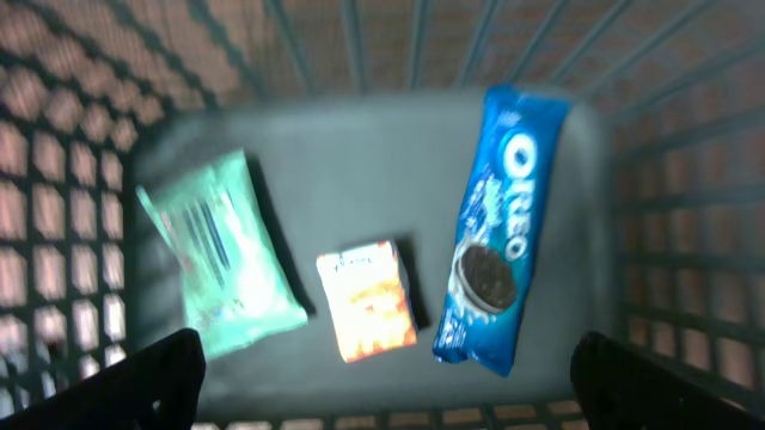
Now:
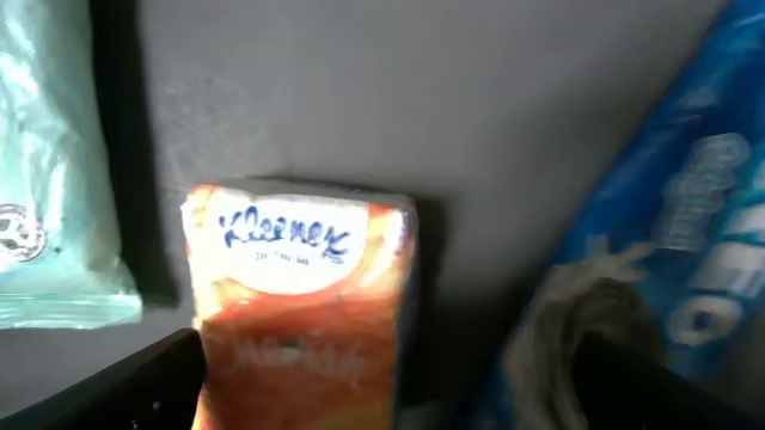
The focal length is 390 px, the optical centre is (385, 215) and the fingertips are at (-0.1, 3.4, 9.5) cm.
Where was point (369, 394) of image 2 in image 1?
[400, 310]
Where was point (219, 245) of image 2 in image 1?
[333, 276]
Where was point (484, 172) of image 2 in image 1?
[419, 221]
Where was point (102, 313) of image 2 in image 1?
[295, 321]
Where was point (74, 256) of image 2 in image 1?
[282, 300]
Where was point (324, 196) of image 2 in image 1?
[361, 248]
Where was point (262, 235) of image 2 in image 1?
[346, 264]
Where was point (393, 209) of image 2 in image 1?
[386, 242]
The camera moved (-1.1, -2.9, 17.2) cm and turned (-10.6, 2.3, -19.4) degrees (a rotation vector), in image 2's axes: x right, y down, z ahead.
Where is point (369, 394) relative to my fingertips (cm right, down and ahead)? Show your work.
Same point in image 1: (400, 310)
Lens distortion: small
Corrected for the turn = (400, 310) rotated by (10.6, -2.3, 19.4) degrees = (365, 234)
Disparity in y = 234 - 394 = -160 px
Pixels from centre = 234 - 215 = 19 px
Depth = (focal length * move down - pixels from centre * move ahead) / disparity = (390 * (-2.9) - 19 * 17.2) / (-160) = (-1131 - 326.8) / (-160) = -1457.8 / (-160) = 9.1 cm
Right of the camera = (x - centre x) * depth / focal length = (369 - 385) * 9.1 / 390 = -0.4 cm
Down from the camera = (y - centre y) * depth / focal length = (394 - 215) * 9.1 / 390 = 4.2 cm
From the fingertips = (right, down, depth) - fingertips = (-0.4, 4.2, 9.1) - (-0.1, 3.4, 9.5) = (-0.3, 0.8, -0.4) cm
Is that point where the fingertips would close? yes
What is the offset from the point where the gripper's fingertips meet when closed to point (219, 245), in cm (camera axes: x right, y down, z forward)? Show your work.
Same point in image 1: (333, 276)
Lens distortion: small
Corrected for the turn = (333, 276) rotated by (10.6, -2.3, 19.4) degrees = (312, 182)
Disparity in x = 312 - 219 = 93 px
Pixels from centre = 312 - 385 = -73 px
Depth = (focal length * move right - pixels from centre * move ahead) / disparity = (390 * (-1.1) - (-73) * 17.2) / 93 = (-429 - (-1255.6)) / 93 = 826.6 / 93 = 8.9 cm
Right of the camera = (x - centre x) * depth / focal length = (219 - 385) * 8.9 / 390 = -3.8 cm
Down from the camera = (y - centre y) * depth / focal length = (245 - 215) * 8.9 / 390 = 0.7 cm
From the fingertips = (right, down, depth) - fingertips = (-3.8, 0.7, 8.9) - (-0.1, 3.4, 9.5) = (-3.7, -2.7, -0.6) cm
Is that point where the fingertips would close? no
